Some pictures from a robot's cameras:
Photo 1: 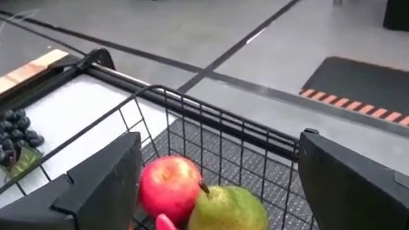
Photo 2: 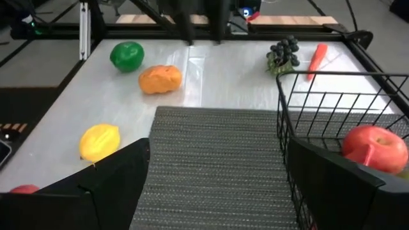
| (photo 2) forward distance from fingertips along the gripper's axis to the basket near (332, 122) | 23.5 cm. |
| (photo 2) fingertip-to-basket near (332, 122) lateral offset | 21.9 cm right. |
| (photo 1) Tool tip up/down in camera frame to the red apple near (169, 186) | Down. |
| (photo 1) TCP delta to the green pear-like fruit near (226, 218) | 1.9 cm right; 15.6 cm down; 14.0 cm forward. |
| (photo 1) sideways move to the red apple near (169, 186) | 3.7 cm left. |
